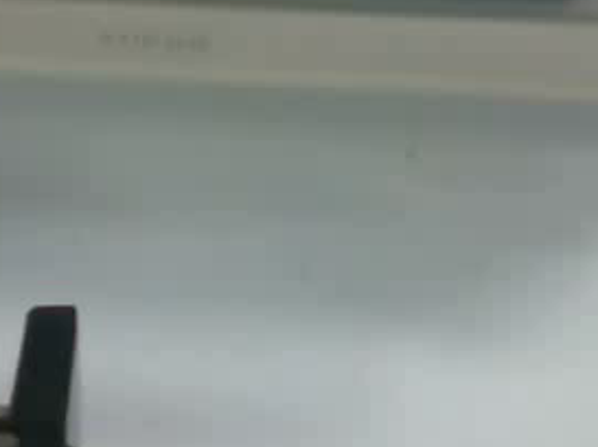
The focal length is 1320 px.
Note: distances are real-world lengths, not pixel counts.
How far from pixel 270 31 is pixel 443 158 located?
113mm

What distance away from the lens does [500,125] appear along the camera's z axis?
0.62 m

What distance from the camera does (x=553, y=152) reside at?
2.020ft

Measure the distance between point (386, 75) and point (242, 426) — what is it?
16.1 cm

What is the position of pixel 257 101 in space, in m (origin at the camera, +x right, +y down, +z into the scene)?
(-0.018, -0.055, 0.600)

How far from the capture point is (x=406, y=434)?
55.0 centimetres

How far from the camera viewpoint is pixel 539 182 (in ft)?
2.00

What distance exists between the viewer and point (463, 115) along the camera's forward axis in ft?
2.02

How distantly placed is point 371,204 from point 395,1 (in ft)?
0.33

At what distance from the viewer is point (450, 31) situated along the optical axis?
544 millimetres

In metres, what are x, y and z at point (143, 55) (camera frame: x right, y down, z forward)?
(-0.065, -0.070, 0.552)

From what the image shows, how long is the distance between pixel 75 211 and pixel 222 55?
92 millimetres

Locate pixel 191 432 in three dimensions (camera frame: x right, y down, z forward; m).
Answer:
(-0.043, 0.083, 0.535)

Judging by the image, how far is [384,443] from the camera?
1.796 feet

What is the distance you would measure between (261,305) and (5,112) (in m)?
0.14

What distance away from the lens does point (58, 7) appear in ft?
1.67

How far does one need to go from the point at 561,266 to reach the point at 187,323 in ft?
0.54

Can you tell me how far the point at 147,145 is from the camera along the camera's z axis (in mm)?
581
